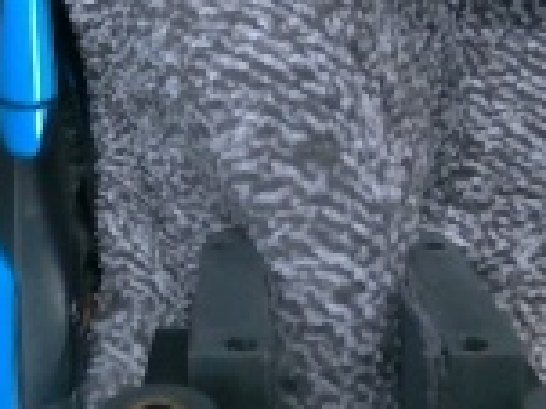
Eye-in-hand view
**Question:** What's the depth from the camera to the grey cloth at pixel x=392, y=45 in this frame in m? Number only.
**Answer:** 0.087

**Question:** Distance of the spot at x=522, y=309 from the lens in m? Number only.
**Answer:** 0.090

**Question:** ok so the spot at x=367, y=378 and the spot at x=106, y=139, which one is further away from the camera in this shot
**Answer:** spot at x=106, y=139

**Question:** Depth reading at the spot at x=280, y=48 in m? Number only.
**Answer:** 0.079

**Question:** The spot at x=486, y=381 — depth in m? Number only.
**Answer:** 0.067

